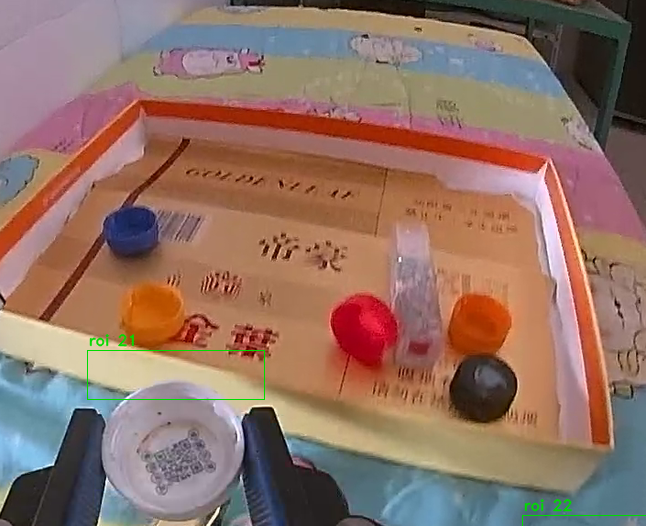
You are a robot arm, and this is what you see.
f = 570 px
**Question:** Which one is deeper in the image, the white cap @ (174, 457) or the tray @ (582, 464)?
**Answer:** the tray

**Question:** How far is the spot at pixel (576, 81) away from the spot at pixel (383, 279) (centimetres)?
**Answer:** 236.0 cm

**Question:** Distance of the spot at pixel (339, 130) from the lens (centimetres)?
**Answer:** 38.1 cm

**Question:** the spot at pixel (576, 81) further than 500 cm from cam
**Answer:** no

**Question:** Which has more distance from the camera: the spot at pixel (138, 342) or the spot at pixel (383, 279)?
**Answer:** the spot at pixel (383, 279)

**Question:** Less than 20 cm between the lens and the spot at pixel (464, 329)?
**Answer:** no

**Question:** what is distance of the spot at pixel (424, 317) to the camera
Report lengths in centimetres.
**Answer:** 25.1 cm

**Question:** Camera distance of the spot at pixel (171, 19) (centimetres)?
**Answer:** 73.8 cm

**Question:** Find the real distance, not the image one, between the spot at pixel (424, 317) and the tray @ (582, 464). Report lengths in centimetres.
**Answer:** 9.7 cm

